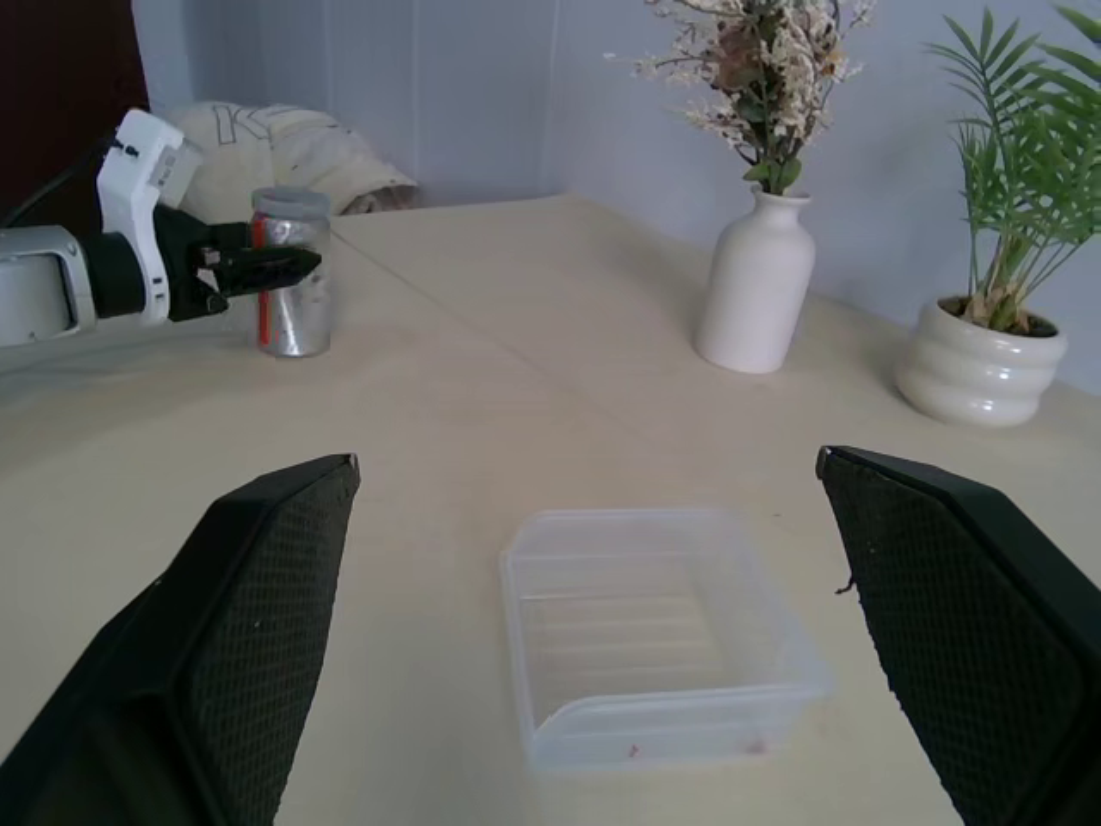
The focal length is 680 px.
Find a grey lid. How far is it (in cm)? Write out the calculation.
Pixel: (281, 202)
Opposite edges: (253, 203), (329, 203)
Size in pixels = 329 - 253 = 76 px
Real size ≈ 5.1 cm
Distance from the camera = focal length × real size / size in pixels = 680 × 5.1 / 76 = 45.6 cm
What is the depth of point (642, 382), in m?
0.536
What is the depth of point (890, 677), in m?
0.084
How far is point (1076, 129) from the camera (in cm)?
45.2
